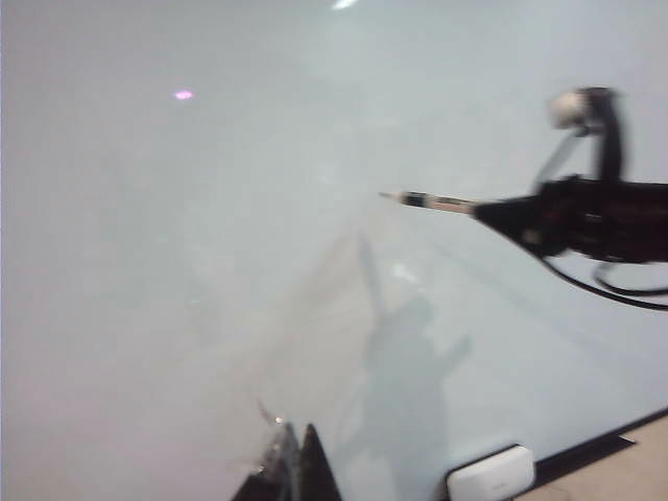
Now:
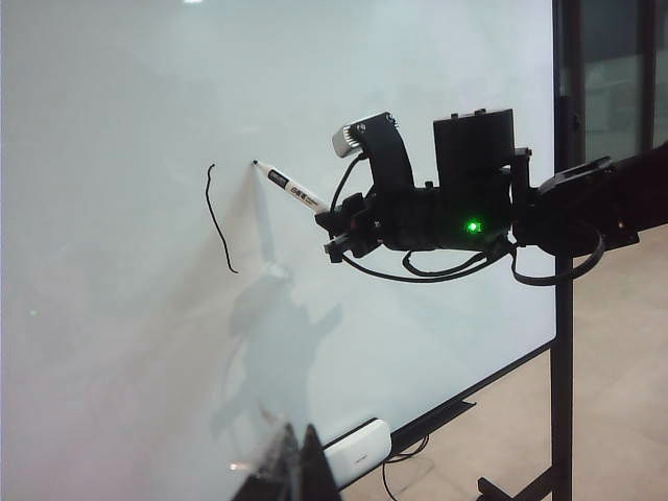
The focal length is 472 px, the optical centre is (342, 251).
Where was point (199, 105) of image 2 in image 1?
[343, 107]
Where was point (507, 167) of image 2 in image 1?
moved
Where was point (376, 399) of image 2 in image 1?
[516, 423]
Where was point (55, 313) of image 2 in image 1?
[207, 308]
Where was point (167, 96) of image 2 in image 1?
[313, 99]
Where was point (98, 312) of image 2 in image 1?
[243, 309]
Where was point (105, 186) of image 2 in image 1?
[254, 188]
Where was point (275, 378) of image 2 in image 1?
[407, 389]
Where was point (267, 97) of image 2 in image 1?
[410, 95]
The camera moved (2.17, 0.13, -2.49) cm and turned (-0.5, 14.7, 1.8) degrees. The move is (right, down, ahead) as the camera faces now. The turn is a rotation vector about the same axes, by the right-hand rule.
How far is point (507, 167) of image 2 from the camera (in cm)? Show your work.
In image 1: it moved, so can't triangulate
Depth: about 37.3 cm
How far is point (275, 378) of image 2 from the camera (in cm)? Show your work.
In image 1: (407, 389)
Lens distortion: small
With the camera's turn undone = (407, 389) rotated by (0.5, -14.7, -1.8) degrees = (289, 384)
Disparity in x = 289 - 275 = 14 px
Pixels from centre = 289 - 342 = -53 px
Depth = (focal length * move right - pixels from centre * move ahead) / disparity = (472 * 2.17 - (-53) * (-2.49)) / 14 = (1024.24 - 131.97) / 14 = 892.27 / 14 = 63.7 cm
